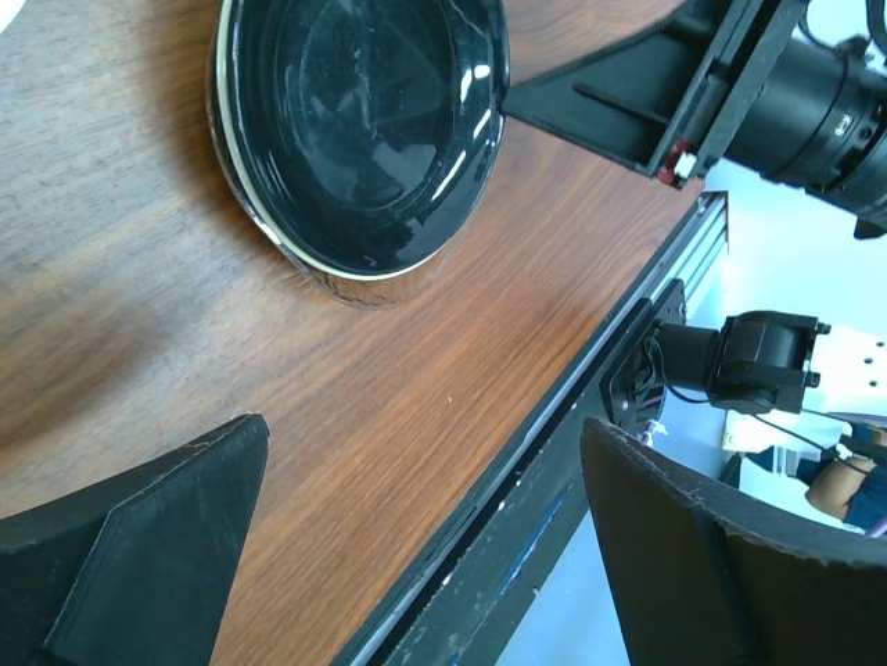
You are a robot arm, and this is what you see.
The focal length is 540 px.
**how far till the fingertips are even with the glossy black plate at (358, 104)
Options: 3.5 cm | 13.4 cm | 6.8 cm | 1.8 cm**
13.4 cm

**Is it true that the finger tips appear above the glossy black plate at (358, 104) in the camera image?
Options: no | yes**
no

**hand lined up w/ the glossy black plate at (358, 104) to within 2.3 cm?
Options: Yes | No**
No

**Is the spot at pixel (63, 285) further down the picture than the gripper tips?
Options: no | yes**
no

